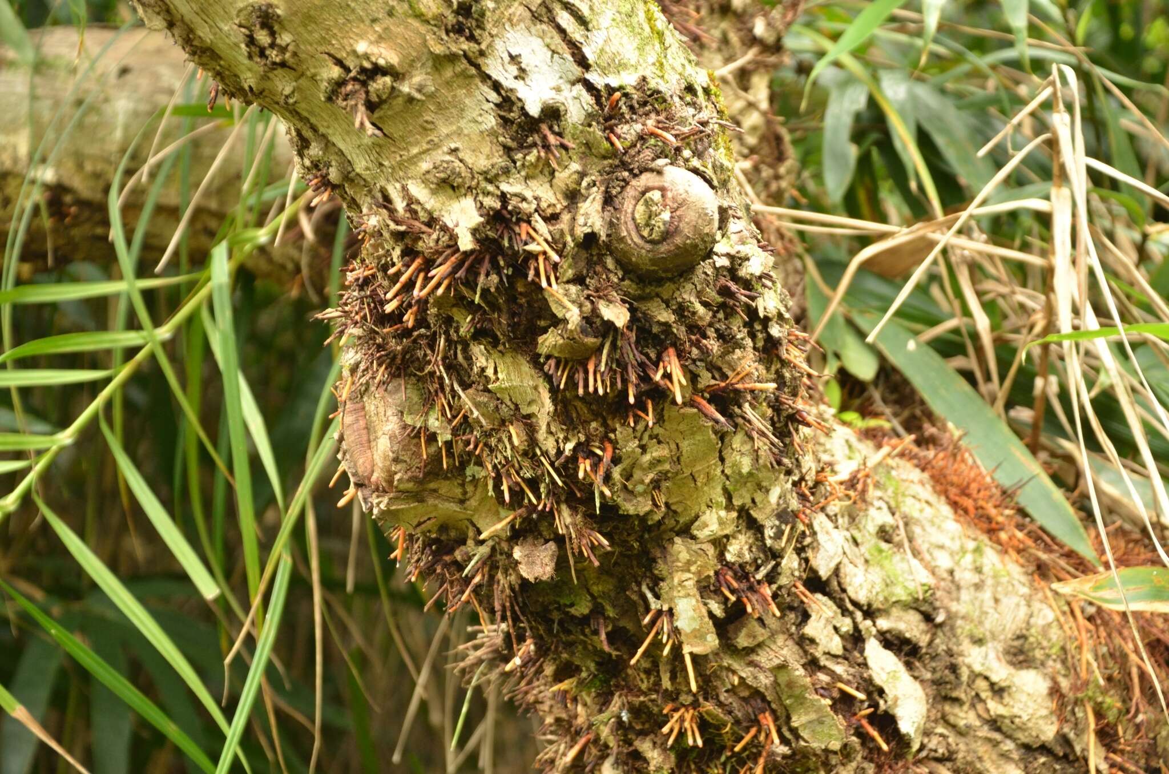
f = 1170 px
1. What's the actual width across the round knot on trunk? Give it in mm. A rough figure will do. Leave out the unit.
44
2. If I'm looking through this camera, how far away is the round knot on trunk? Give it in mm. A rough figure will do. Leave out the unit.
485
